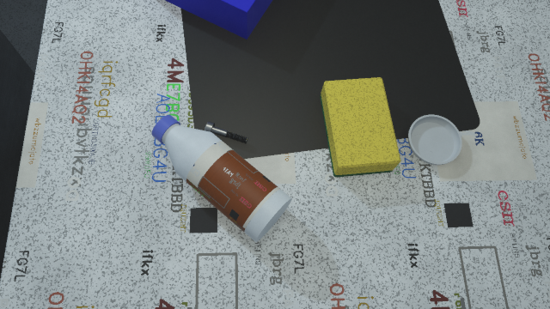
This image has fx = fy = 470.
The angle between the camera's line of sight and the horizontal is 68 deg.
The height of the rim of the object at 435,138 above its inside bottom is 1 cm.
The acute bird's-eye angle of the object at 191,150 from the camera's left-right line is 40 deg.
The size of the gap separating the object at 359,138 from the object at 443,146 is 2 cm.
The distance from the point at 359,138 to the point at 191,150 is 18 cm.
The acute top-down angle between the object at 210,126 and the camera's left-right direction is 18 deg.
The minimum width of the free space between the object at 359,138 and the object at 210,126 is 9 cm.
